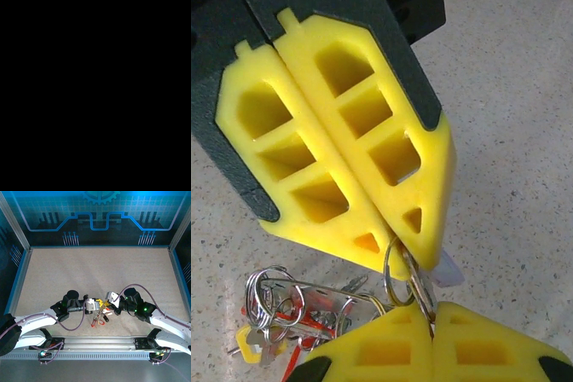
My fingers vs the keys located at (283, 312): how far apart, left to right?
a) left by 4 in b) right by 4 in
a
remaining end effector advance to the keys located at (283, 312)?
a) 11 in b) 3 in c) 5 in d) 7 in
b
